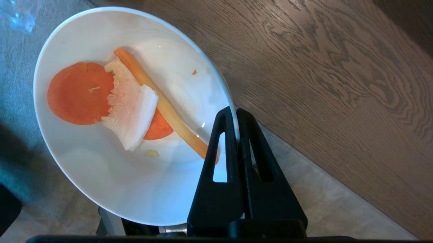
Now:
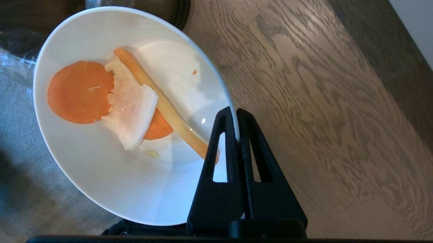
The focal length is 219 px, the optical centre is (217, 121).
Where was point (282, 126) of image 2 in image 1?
[259, 44]
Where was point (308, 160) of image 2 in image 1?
[292, 75]
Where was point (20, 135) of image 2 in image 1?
[28, 116]
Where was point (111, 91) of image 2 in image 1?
moved
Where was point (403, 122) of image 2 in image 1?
[373, 11]
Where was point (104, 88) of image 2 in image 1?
moved
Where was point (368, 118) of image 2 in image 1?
[338, 15]
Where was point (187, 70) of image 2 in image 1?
moved
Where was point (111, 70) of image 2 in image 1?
moved
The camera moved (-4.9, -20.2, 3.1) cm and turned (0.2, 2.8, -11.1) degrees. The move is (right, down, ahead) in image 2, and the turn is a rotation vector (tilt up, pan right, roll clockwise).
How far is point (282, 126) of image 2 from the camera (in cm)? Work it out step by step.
In image 1: (259, 44)
Lens distortion: small
Without the rotation = (259, 44) rotated by (-0.2, -2.8, 11.1) degrees = (262, 54)
Shift in y = 54 - 126 = -72 px
Pixels from centre = 54 - 121 = -67 px
Depth = (focal length * move down - pixels from centre * move ahead) / shift = (219 * (-20.2) - (-67) * 3.1) / (-72) = (-4423.8 - (-207.7)) / (-72) = -4216.1 / (-72) = 58.6 cm
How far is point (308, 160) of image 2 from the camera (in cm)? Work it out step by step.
In image 1: (292, 75)
Lens distortion: small
Without the rotation = (292, 75) rotated by (-0.2, -2.8, 11.1) degrees = (287, 91)
Shift in y = 91 - 160 = -69 px
Pixels from centre = 91 - 121 = -30 px
Depth = (focal length * move down - pixels from centre * move ahead) / shift = (219 * (-20.2) - (-30) * 3.1) / (-69) = (-4423.8 - (-93)) / (-69) = -4330.8 / (-69) = 62.8 cm
